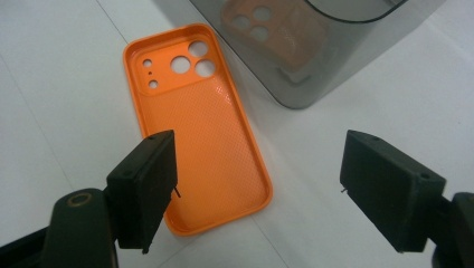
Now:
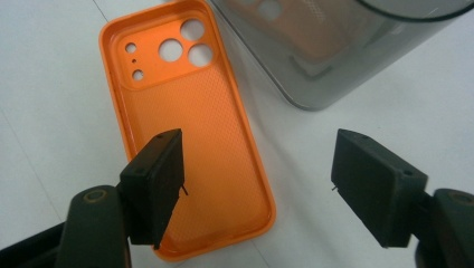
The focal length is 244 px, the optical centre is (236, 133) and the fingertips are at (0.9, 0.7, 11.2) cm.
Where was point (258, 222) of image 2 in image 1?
[258, 201]
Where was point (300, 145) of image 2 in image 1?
[289, 138]
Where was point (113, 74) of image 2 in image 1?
[133, 82]
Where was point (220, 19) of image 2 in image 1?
[221, 41]
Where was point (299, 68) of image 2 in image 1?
[285, 77]
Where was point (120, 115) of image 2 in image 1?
[139, 115]
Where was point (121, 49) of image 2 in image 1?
[139, 64]
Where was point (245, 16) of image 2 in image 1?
[242, 36]
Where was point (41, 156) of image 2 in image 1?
[67, 152]
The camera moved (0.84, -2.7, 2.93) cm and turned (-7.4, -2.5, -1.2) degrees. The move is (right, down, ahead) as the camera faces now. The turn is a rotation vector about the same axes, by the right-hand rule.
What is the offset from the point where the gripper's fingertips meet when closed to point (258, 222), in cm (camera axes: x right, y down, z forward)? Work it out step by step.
Same point in image 1: (258, 201)
Lens distortion: small
With the camera's turn undone = (258, 201) rotated by (7.4, 2.5, 1.2) degrees = (267, 169)
Shift in y = 169 − 222 = -53 px
Pixels from centre = 169 − 133 = 36 px
Depth = (focal length × move down − pixels from centre × move ahead) ÷ shift = (244 × (-2.7) − 36 × 2.93) ÷ (-53) = (-658.8 − 105.48) ÷ (-53) = -764.28 ÷ (-53) = 14.4 cm
Right of the camera = (x − centre x) × depth ÷ focal length = (258 − 236) × 14.4 ÷ 244 = 1.3 cm
Down from the camera = (y − centre y) × depth ÷ focal length = (222 − 133) × 14.4 ÷ 244 = 5.3 cm
Offset = (right, down, depth) − fingertips = (1.3, 5.3, 14.4) − (0.9, 0.7, 11.2) = (0.4, 4.6, 3.2) cm
If I closed now, would that point be between the fingertips? no
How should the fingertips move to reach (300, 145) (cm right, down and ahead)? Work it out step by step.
Same point in image 1: (289, 138)
Lens distortion: small
With the camera's turn undone = (289, 138) rotated by (7.4, 2.5, 1.2) degrees = (301, 108)
Shift in y = 108 − 145 = -37 px
Pixels from centre = 108 − 133 = -25 px
Depth = (focal length × move down − pixels from centre × move ahead) ÷ shift = (244 × (-2.7) − (-25) × 2.93) ÷ (-37) = (-658.8 − (-73.25)) ÷ (-37) = -585.55 ÷ (-37) = 15.8 cm
Right of the camera = (x − centre x) × depth ÷ focal length = (300 − 236) × 15.8 ÷ 244 = 4.1 cm
Down from the camera = (y − centre y) × depth ÷ focal length = (145 − 133) × 15.8 ÷ 244 = 0.8 cm
Offset = (right, down, depth) − fingertips = (4.1, 0.8, 15.8) − (0.9, 0.7, 11.2) = (3.2, 0.1, 4.6) cm
If I closed now, would that point be between the fingertips? no
